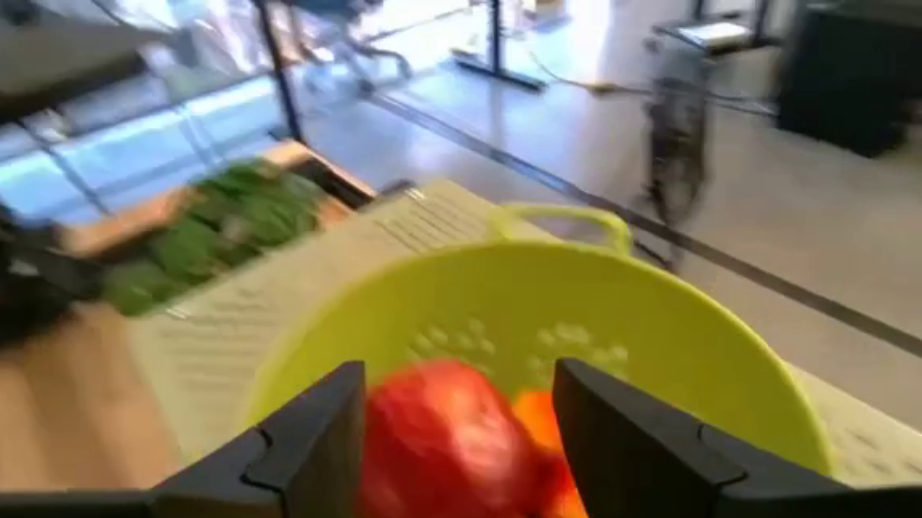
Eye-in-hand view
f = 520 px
Q1. Exercise: find the lateral displacement from the fingertips to the green colander at (507, 303).
A1. Right: 23mm

Q2. How far is the green colander at (507, 303) beyond where the jaws currently end, along the gripper axis?
A2. Approx. 91mm

